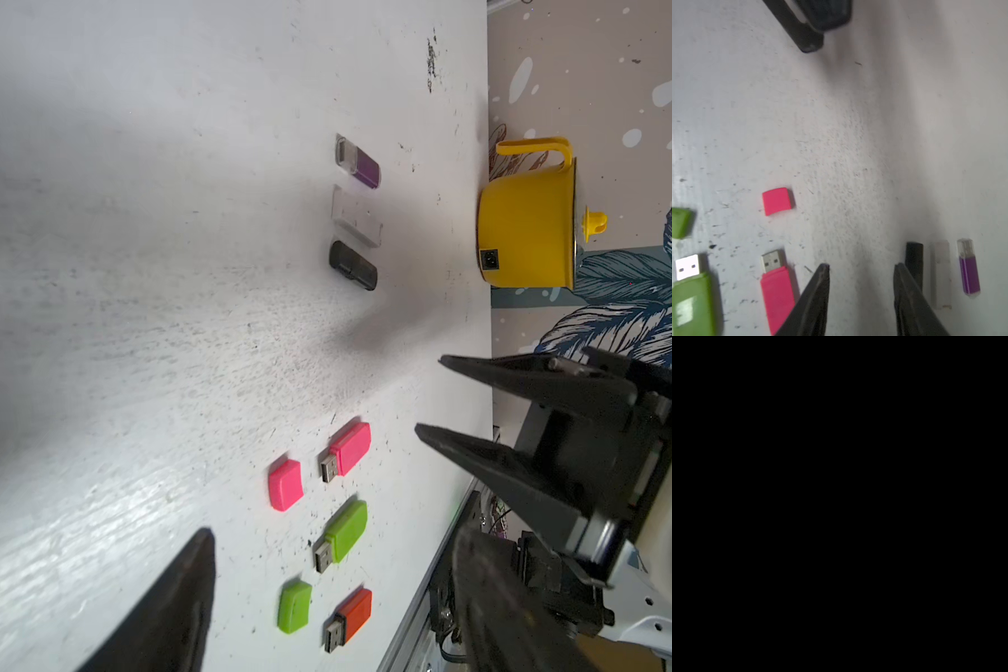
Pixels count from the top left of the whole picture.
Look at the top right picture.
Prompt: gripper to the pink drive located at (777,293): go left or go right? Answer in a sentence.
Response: From the hand's current position, the pink drive located at (777,293) is to the left.

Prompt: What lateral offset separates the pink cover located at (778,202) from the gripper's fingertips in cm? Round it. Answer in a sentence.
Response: The side offset from the fingertips to the pink cover located at (778,202) works out to 6 cm left.

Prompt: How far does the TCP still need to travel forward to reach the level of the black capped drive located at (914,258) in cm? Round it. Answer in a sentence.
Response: Along the tool axis, the black capped drive located at (914,258) sits beyond the tool tip by 6 cm.

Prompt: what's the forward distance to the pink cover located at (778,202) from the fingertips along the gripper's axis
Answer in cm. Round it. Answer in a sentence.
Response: In the pointing direction, the distance still to close between the jaws and the pink cover located at (778,202) is 5 cm.

